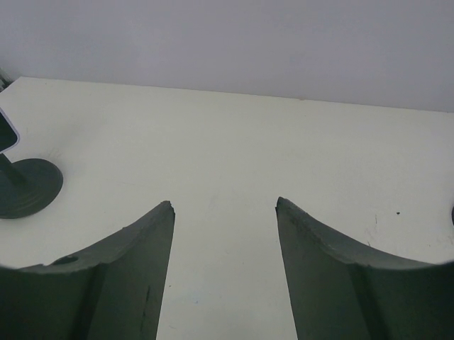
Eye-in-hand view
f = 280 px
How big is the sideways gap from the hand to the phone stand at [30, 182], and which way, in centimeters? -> 31.0 cm to the left
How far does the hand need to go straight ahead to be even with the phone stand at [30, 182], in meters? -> 0.183 m
